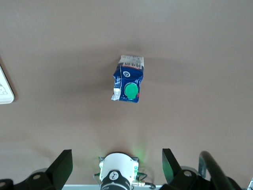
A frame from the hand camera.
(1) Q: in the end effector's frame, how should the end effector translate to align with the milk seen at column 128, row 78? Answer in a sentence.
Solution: Go 0.6 inches right and 3.0 inches up.
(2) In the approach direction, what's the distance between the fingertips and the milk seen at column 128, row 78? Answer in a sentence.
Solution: It's 7.6 inches.
